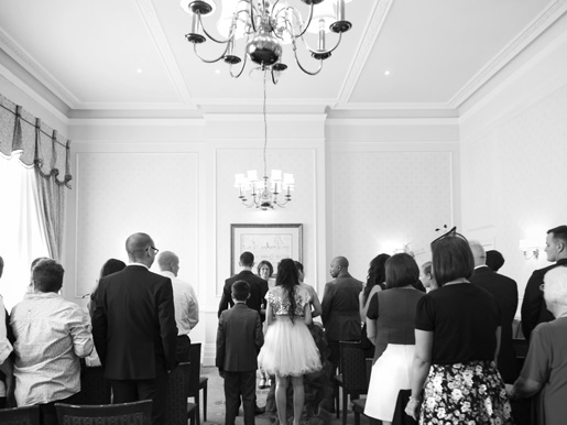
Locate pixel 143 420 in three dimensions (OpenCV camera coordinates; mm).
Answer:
(-641, 950, 2606)

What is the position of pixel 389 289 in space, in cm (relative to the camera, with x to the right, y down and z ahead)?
(70, 51, 386)

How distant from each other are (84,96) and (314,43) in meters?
4.13

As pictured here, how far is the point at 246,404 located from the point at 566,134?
448 centimetres

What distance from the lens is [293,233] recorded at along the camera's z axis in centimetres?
935

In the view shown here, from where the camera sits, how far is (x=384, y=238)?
9.66 metres

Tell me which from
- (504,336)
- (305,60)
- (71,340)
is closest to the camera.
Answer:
(71,340)

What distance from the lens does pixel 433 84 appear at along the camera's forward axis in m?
8.64

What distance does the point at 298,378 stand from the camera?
194 inches

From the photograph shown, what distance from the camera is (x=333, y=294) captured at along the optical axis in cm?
616

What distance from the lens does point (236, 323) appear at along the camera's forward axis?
4673 millimetres

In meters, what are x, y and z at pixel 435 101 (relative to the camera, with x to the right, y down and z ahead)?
(2.48, -1.82, 9.59)

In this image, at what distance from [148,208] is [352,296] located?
15.1ft

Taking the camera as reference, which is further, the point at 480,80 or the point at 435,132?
the point at 435,132

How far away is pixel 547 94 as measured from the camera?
22.4 ft

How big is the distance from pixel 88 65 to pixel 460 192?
621 cm

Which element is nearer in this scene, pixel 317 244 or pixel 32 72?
pixel 32 72

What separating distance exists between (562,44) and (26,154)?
666 centimetres

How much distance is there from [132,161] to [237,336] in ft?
18.7

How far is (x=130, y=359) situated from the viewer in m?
3.61

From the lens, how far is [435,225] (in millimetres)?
9734

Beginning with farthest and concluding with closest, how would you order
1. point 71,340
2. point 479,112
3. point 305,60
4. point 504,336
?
point 479,112 → point 305,60 → point 504,336 → point 71,340

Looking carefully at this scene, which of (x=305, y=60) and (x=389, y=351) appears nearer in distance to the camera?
(x=389, y=351)
